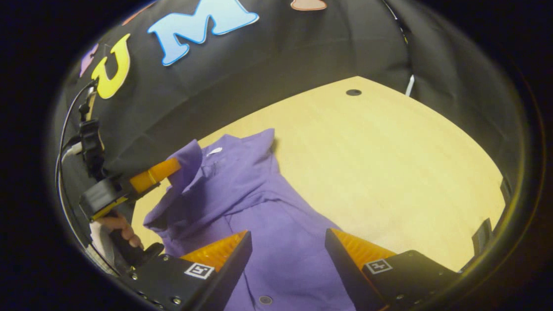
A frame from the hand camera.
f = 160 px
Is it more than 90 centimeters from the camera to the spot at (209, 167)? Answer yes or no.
No
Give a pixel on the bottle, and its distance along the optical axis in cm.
I can't answer that: there isn't a bottle in the photo.
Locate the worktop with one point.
(394, 177)
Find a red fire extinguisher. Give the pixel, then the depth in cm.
This photo doesn't show any red fire extinguisher.
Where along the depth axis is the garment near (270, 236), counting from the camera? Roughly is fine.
22 centimeters
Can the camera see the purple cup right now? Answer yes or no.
No
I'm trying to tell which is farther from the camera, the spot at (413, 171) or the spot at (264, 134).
The spot at (264, 134)
